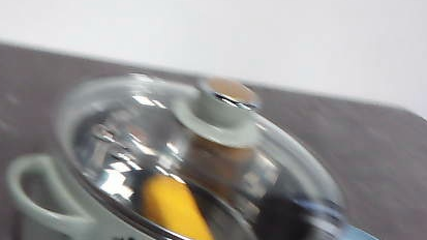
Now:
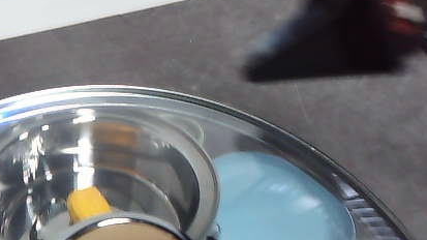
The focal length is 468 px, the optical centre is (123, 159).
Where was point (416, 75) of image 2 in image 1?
out of view
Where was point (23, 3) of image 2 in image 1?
[134, 30]
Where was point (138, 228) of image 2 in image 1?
moved
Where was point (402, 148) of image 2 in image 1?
out of view
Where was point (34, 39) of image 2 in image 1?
[131, 67]
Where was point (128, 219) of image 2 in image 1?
moved
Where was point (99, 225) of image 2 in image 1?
moved
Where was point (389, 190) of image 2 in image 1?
out of view
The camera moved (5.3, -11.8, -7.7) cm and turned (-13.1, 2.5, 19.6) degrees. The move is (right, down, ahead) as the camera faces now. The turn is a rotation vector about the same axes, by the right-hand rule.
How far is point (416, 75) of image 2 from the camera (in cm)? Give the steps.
Match in image 1: out of view, so can't triangulate
Depth ≈ 82.8 cm
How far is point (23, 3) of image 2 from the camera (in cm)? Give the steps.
Match in image 1: (134, 30)
Lens distortion: small
With the camera's turn undone = (134, 30) rotated by (13.1, -2.5, -19.6) degrees = (46, -85)
Disparity in y = -85 − 3 = -88 px
Pixels from centre = -85 − 159 = -244 px
Depth = (focal length × move down − pixels from centre × move ahead) / disparity = (468 × (-11.8) − (-244) × (-7.7)) / (-88) = (-5522.4 − 1878.8) / (-88) = -7401.2 / (-88) = 84.1 cm
